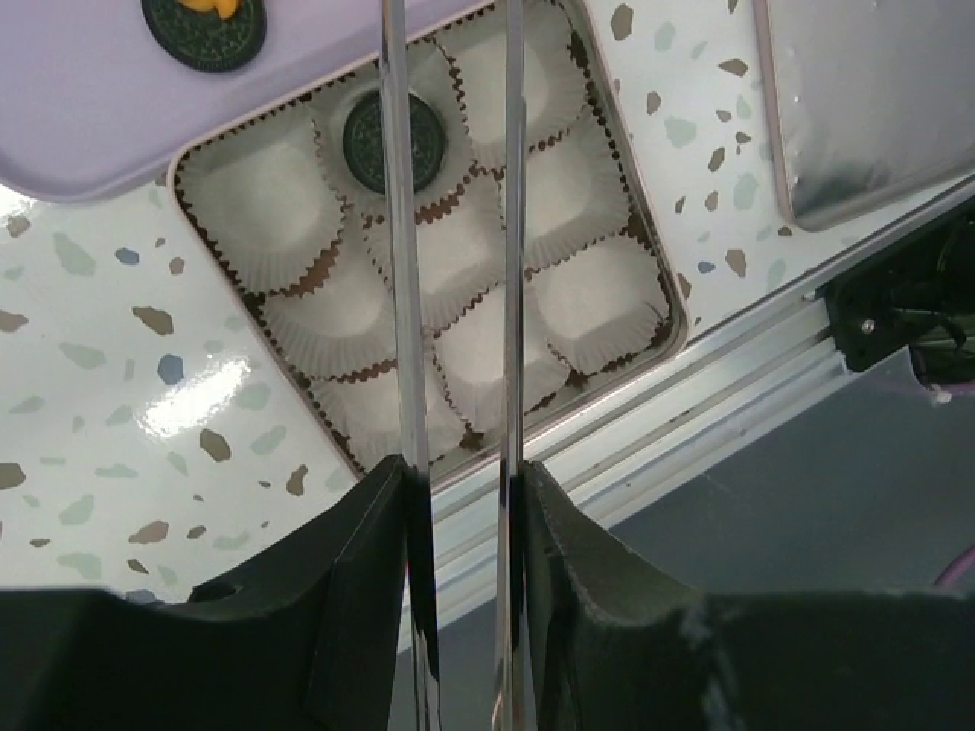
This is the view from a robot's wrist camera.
* **fingertip plane to the purple tray seen at (99, 107):** 0.168 metres.
* **L/R of the purple tray seen at (99, 107) w.r.t. gripper:** Left.
* **lateral gap to the black cookie seen at (204, 41):** Left by 0.109 metres.
* **end effector to the black cookie seen at (204, 41) axial:** 0.178 metres.
